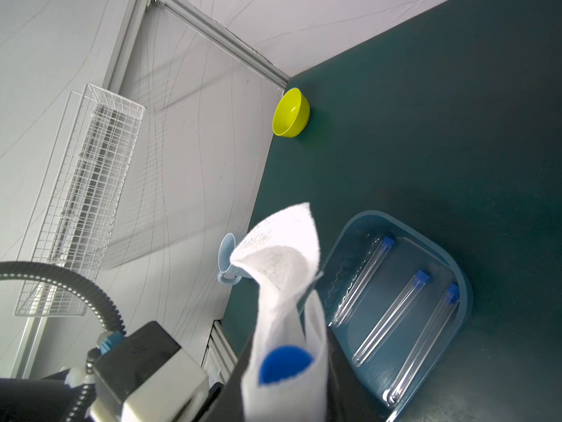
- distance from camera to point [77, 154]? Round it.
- 49 cm
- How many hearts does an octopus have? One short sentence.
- An octopus has three hearts.
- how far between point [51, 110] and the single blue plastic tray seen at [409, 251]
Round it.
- 68 cm
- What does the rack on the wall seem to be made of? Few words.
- White coated metal wire
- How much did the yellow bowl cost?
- I can't tell its price from the photo.
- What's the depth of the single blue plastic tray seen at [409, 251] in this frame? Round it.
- 32 cm
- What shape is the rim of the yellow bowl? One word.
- Round
